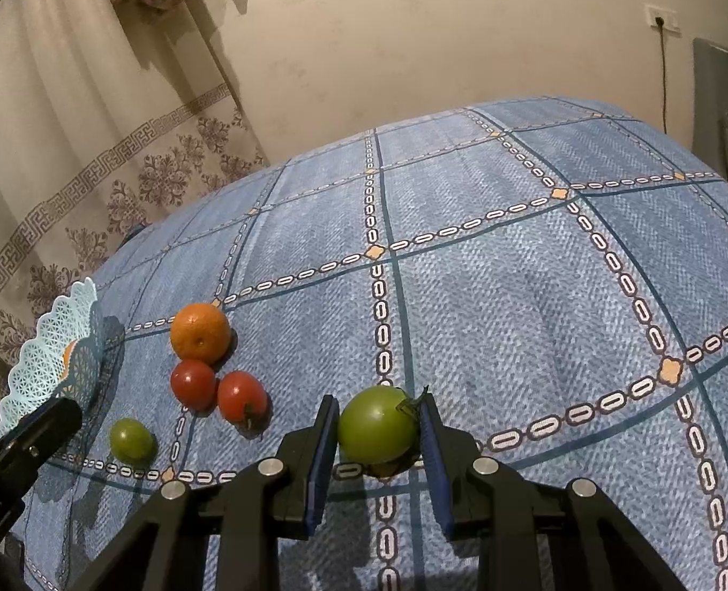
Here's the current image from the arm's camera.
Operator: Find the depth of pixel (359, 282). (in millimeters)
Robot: The distance between the lens and pixel (359, 282) is 194 mm.
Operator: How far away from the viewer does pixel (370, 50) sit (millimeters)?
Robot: Pixel (370, 50) sits 789 mm from the camera.
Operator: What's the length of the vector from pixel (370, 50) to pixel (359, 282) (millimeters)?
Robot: The estimated distance from pixel (359, 282) to pixel (370, 50) is 944 mm.
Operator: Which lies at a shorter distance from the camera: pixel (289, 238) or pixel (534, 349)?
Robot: Weighing pixel (289, 238) against pixel (534, 349) for camera distance, the nearer is pixel (534, 349).
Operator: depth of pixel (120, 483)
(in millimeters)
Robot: From where the picture was taken, pixel (120, 483) is about 143 mm away.
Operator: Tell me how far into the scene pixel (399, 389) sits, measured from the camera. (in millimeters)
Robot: The camera depth at pixel (399, 389) is 114 mm.
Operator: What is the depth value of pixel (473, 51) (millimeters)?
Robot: In this image, the depth of pixel (473, 51) is roughly 757 mm.
